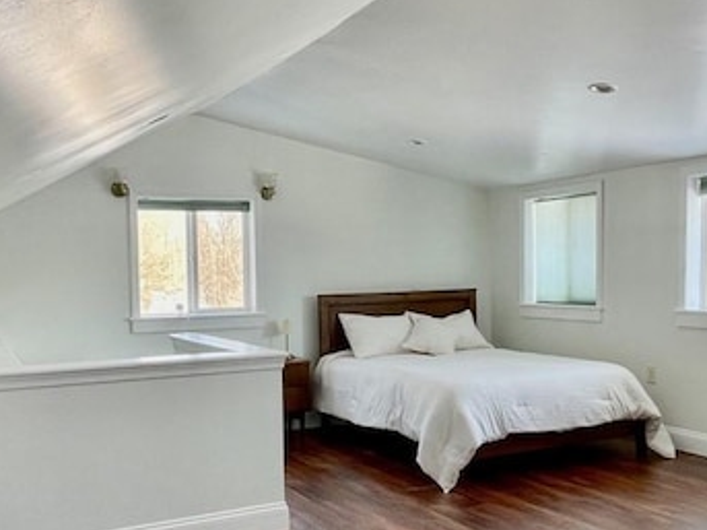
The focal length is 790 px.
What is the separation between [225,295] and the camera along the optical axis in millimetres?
6028

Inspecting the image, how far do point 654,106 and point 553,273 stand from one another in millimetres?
2464

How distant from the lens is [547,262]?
6466mm

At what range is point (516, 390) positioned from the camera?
4638 millimetres

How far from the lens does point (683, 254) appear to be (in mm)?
5155

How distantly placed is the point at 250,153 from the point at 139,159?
2.76ft

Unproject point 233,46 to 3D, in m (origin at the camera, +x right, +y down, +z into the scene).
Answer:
(-0.34, -0.62, 2.28)

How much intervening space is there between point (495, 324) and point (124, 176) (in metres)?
3.36

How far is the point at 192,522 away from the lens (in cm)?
349

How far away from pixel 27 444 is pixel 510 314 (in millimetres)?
4459

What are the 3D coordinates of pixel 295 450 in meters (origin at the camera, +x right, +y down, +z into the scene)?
(-0.40, 1.31, 5.49)

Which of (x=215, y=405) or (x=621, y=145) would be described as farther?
(x=621, y=145)

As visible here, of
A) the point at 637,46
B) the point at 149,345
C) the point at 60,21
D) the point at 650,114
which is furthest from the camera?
the point at 149,345

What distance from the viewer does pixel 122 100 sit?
2.31 m

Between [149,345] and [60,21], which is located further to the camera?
[149,345]

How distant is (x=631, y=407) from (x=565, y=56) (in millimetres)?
2409

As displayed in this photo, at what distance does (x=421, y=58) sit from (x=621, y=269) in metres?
2.55

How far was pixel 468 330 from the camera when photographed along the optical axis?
641 centimetres

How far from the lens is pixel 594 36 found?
3.31 meters

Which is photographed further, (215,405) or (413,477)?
(413,477)

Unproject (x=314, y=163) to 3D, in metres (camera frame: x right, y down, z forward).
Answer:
(-0.31, -0.80, 6.34)

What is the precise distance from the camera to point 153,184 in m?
5.73

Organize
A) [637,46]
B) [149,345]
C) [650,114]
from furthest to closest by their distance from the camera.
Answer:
[149,345], [650,114], [637,46]
